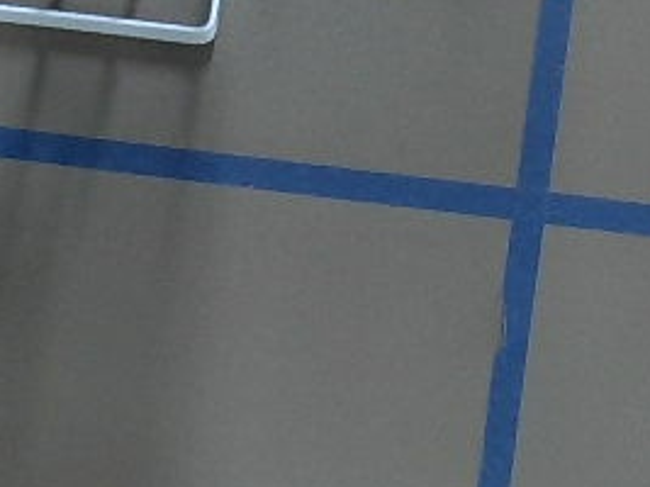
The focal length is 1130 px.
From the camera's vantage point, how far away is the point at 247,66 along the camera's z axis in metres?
0.35

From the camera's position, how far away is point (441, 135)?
358 millimetres

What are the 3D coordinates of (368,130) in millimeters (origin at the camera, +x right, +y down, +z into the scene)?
(13, -35, 356)

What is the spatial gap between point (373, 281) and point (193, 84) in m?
0.08

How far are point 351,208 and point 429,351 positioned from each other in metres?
0.05

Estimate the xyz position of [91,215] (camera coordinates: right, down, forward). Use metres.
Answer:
(-0.073, -0.009, 0.349)

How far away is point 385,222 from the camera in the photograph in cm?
35.5

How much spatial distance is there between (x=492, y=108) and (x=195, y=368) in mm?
122

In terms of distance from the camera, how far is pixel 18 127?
13.74 inches

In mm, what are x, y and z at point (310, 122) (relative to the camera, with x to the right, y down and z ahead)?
(-5, -38, 355)

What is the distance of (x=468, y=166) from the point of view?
358 mm

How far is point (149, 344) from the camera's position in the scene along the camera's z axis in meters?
0.35

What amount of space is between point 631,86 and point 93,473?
20.5 cm

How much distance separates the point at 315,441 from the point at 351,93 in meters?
0.11

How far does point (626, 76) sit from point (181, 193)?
0.14 meters

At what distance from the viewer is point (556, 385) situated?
1.168ft

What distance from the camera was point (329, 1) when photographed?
357mm

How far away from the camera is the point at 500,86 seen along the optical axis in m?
0.36
